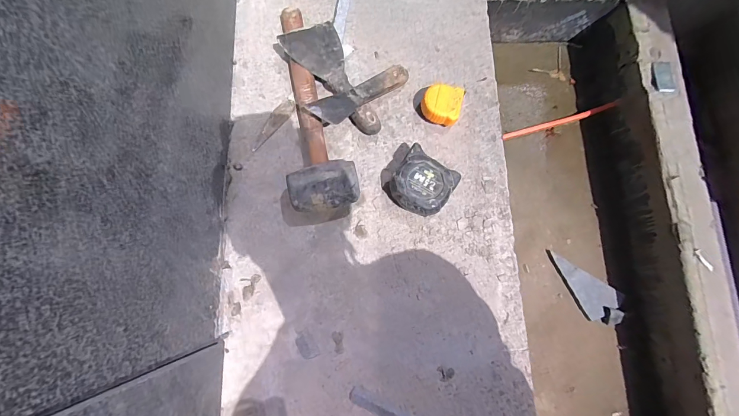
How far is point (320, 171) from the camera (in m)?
0.467
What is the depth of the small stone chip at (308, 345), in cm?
45.8
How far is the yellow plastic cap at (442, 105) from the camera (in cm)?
51.1
